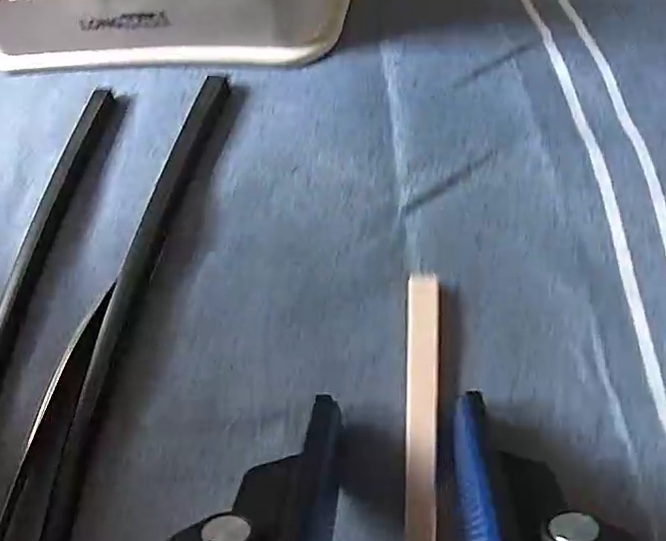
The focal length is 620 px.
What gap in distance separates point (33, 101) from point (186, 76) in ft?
0.193

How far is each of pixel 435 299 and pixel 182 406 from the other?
64 mm

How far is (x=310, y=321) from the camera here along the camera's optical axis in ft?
0.473

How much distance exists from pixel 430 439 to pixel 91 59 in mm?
163

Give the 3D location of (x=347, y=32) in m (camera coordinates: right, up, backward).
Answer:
(0.004, 0.076, -0.186)

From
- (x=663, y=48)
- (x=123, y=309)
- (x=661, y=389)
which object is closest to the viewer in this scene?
(x=661, y=389)

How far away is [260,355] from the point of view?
0.465 feet

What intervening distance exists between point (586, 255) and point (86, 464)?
132 millimetres

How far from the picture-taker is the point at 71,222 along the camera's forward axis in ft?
0.545

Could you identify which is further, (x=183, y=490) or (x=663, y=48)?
(x=663, y=48)

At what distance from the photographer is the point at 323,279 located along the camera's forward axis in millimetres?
149

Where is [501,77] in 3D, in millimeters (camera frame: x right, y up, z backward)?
(49, 57, -170)

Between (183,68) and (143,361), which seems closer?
(143,361)

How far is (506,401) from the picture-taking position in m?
0.130

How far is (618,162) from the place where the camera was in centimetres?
15.3

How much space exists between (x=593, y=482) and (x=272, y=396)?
0.074 m

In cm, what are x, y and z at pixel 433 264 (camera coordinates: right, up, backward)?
(2.4, 0.2, -14.7)

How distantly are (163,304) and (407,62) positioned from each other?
100 mm

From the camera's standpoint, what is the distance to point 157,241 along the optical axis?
0.514 feet

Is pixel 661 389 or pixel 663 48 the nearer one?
pixel 661 389

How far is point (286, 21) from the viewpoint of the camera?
6.68 inches

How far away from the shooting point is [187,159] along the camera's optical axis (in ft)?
0.543

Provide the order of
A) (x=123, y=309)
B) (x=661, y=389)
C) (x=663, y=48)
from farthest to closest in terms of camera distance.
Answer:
1. (x=663, y=48)
2. (x=123, y=309)
3. (x=661, y=389)
